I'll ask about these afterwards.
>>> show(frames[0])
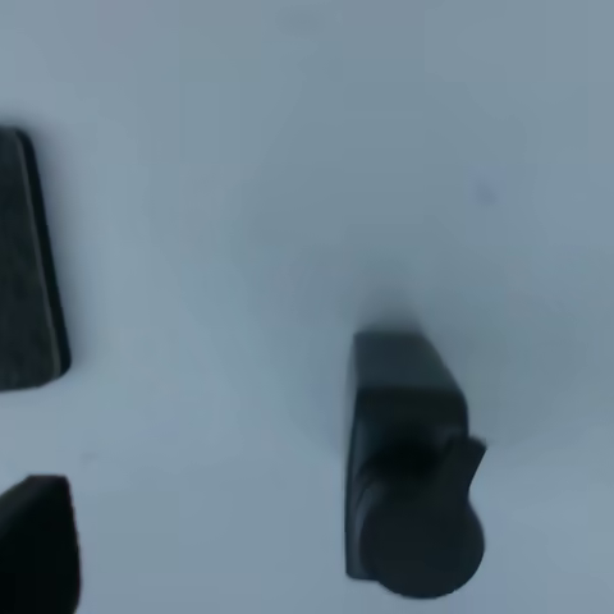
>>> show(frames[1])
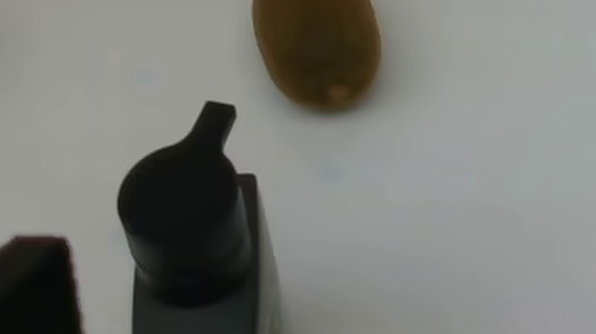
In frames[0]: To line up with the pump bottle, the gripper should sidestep right.
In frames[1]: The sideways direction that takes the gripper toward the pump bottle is left.
